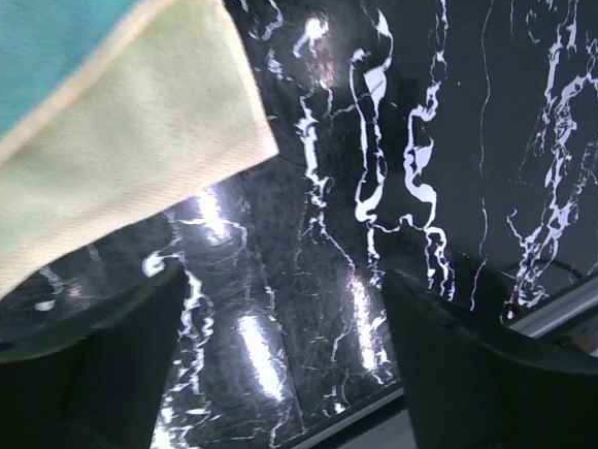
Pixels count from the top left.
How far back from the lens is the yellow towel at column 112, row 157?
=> 18.2 centimeters
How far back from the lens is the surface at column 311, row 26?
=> 19.8 centimeters
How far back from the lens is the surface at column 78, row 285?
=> 20.0 centimeters
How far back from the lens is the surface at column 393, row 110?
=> 23.8 centimeters
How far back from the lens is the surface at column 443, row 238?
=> 30.3 centimeters
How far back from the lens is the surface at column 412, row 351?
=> 11.3 centimeters
